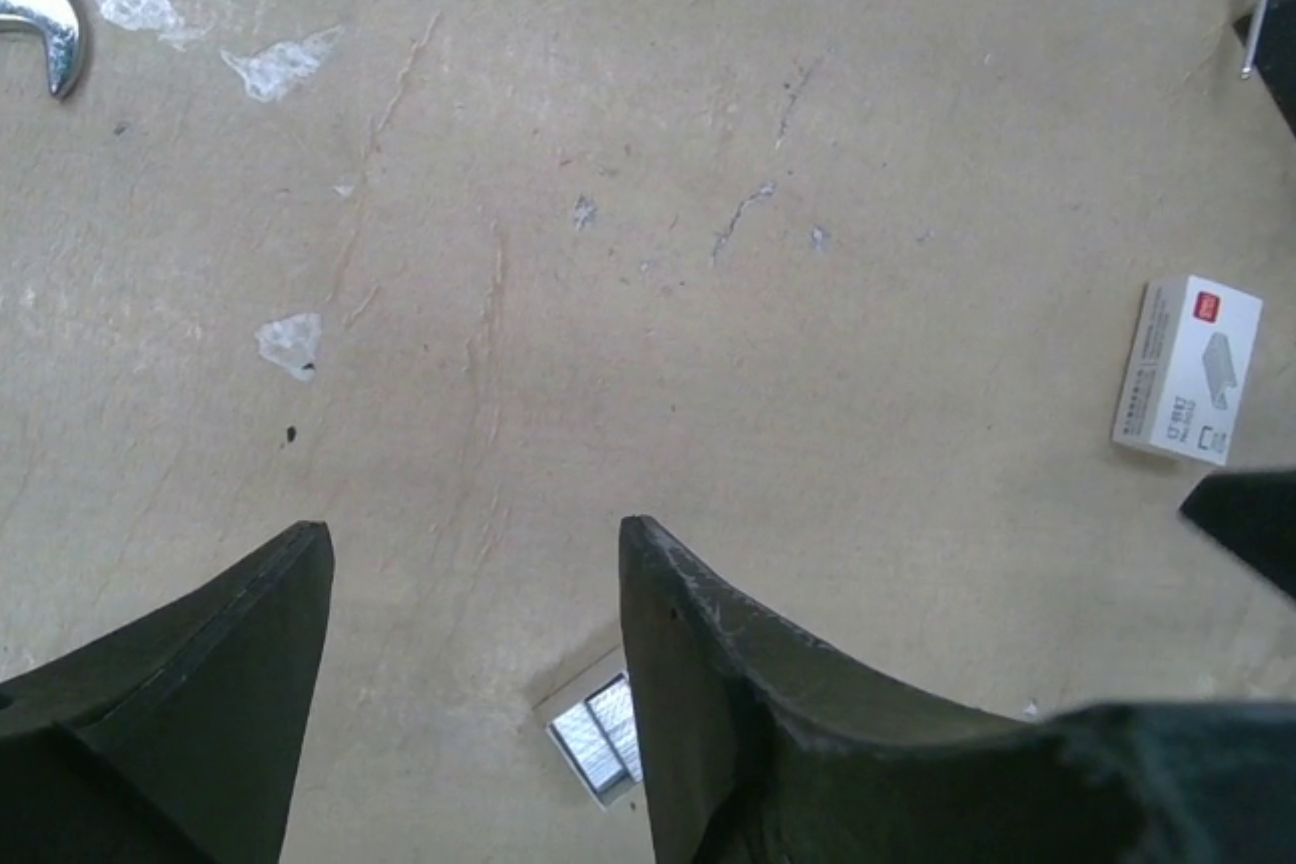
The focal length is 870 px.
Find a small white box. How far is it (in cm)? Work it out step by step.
Pixel: (1198, 326)
Endpoints: (1167, 454), (1209, 282)
Size in pixels = sqrt((1209 - 1167)^2 + (454 - 282)^2) = 177 px
Actual size ≈ 5.4 cm
Distance = focal length * actual size / size in pixels = 870 * 5.4 / 177 = 26.5 cm
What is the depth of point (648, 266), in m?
0.24
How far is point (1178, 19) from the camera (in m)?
0.28
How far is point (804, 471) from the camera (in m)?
0.25
